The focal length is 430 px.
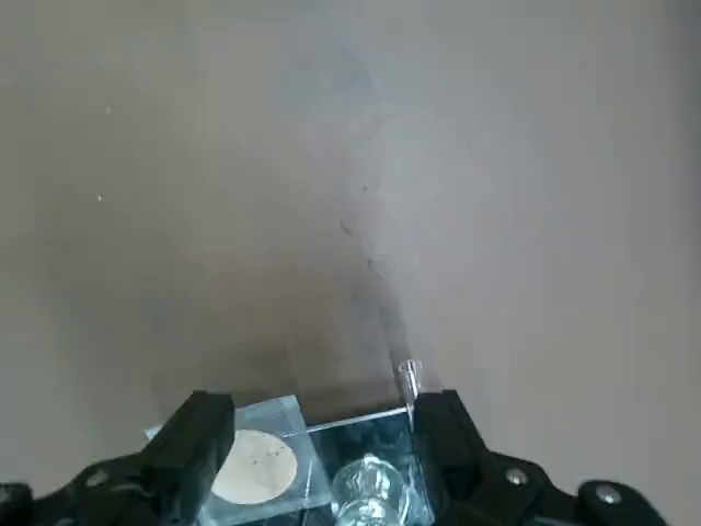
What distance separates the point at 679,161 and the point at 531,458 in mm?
281

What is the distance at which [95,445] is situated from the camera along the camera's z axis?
1.246 feet

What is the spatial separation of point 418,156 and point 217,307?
8.43 inches

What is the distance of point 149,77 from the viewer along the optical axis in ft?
1.148

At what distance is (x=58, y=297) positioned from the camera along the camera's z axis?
14.50 inches

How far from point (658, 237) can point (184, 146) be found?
1.330 ft

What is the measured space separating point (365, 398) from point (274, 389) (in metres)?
0.080

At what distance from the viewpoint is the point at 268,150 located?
35.4cm

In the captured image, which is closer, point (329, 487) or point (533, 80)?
point (533, 80)

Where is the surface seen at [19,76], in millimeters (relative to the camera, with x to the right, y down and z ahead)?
(-280, -160, 352)

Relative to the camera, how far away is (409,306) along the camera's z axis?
363mm

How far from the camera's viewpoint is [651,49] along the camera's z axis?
1.116ft

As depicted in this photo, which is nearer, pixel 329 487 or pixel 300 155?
pixel 300 155

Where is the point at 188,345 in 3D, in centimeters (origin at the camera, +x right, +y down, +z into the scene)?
(-14.4, 6.8, 37.0)

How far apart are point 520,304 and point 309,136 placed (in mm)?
228

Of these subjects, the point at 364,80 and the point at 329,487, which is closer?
the point at 364,80

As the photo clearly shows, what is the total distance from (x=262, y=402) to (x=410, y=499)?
0.163 metres

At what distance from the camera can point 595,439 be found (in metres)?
0.369

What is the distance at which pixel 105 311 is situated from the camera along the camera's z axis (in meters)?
0.369

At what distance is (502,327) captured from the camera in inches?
14.27

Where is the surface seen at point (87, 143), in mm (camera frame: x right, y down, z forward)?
(-226, -106, 356)
